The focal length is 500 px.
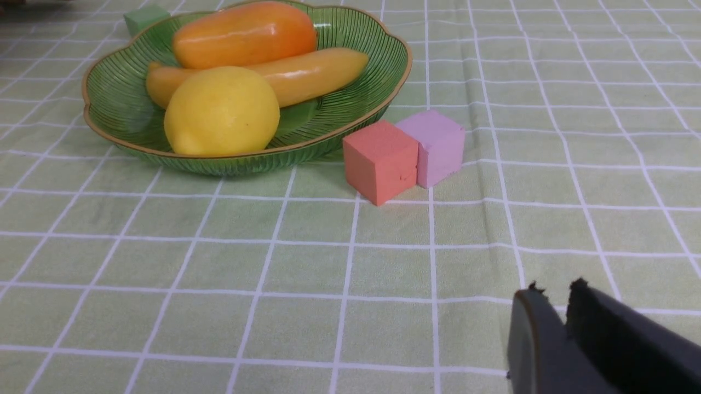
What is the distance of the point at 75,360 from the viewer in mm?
248

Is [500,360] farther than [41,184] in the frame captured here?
No

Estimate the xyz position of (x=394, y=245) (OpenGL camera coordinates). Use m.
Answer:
(0.020, -0.024, -0.293)

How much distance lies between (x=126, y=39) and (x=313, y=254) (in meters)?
0.386

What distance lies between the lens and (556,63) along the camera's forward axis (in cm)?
44.9

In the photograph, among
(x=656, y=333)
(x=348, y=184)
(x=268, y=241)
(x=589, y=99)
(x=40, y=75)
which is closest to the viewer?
(x=656, y=333)

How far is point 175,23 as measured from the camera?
0.454 meters

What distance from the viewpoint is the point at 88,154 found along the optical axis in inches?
14.81

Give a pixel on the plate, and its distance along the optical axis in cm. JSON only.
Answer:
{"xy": [121, 103], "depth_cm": 39.3}

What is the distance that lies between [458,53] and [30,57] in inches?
16.97

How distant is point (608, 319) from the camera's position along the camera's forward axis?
3.74 inches

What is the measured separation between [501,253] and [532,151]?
0.340 ft

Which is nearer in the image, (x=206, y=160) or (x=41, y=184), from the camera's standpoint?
(x=206, y=160)

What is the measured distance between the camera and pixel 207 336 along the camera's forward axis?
0.254 meters

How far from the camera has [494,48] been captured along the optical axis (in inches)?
18.77

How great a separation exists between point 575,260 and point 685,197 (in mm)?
96

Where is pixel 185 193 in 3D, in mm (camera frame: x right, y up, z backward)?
(-119, 8, -338)

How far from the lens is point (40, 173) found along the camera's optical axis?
1.188 ft
